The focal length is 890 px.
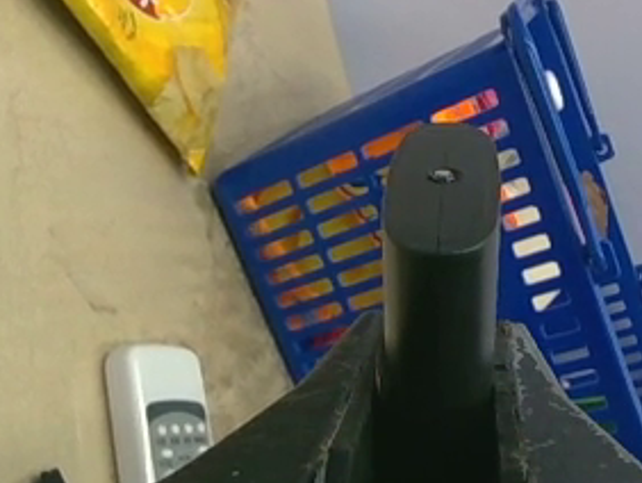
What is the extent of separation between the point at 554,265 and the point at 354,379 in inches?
14.66

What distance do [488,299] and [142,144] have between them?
408mm

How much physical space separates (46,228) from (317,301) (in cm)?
17.7

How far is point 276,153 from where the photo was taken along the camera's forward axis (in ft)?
1.680

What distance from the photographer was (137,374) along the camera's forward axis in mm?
406

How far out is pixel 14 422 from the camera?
35.8 cm

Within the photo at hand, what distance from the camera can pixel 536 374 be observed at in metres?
0.117

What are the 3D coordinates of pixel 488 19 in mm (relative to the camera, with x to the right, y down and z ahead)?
(159, -213, 830)

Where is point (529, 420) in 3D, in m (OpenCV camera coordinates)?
(0.024, 0.020, 0.099)

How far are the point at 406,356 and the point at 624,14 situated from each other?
2.484 feet

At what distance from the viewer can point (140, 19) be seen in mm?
477

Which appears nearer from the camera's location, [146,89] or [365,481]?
[365,481]

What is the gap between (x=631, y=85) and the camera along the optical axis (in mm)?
771

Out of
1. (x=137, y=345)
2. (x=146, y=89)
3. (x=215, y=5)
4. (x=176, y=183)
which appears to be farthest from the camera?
(x=215, y=5)

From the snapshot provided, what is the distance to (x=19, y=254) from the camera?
1.266ft

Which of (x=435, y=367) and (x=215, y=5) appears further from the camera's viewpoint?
(x=215, y=5)

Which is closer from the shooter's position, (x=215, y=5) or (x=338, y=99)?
(x=215, y=5)

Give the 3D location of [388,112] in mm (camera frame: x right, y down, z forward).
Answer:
(36, -69, 476)

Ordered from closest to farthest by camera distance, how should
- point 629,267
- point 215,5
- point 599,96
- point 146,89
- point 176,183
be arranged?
point 146,89 < point 176,183 < point 215,5 < point 629,267 < point 599,96

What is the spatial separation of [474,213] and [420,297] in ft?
0.040

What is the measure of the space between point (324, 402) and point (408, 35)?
0.787m

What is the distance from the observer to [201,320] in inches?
19.28

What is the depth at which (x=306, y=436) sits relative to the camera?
0.321 ft
